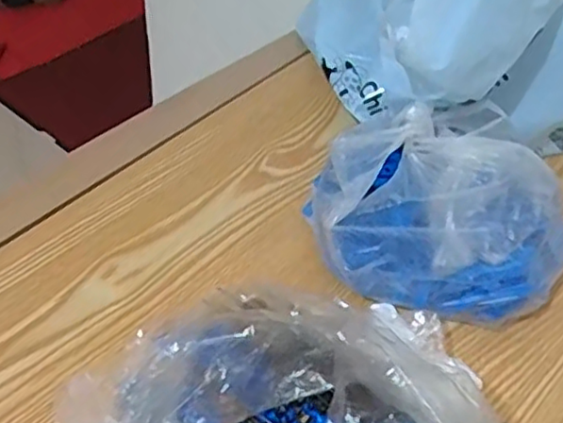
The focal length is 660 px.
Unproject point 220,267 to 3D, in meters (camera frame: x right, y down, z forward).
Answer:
(-0.049, 0.045, 0.525)

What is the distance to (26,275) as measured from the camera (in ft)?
1.654

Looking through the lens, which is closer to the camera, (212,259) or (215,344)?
(215,344)

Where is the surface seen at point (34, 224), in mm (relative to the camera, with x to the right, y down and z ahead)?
(-204, 11, 542)

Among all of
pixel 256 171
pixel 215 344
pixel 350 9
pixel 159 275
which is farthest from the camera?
pixel 350 9

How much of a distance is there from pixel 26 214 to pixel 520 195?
391 mm

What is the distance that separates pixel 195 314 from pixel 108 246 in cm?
9.8

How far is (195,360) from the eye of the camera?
1.319ft

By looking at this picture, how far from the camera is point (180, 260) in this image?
20.76 inches

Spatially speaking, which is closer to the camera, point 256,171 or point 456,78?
point 456,78

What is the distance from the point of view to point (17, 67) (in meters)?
2.138

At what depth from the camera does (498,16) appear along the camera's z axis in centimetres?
48.9

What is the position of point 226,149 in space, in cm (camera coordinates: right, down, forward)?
(-5.2, -5.8, 62.1)

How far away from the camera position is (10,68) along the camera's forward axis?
2.088 metres

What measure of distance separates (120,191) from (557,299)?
37.6 centimetres

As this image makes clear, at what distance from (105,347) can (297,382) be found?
0.148 meters

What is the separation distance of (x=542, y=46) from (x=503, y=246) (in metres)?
0.200

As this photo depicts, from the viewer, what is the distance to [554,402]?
466 millimetres

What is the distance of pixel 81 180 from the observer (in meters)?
0.581

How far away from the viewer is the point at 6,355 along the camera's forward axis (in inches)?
18.04

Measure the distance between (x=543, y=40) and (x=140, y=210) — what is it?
374mm

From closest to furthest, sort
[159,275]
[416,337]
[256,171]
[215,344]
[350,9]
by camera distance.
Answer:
[215,344]
[416,337]
[159,275]
[256,171]
[350,9]

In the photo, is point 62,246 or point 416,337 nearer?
point 416,337
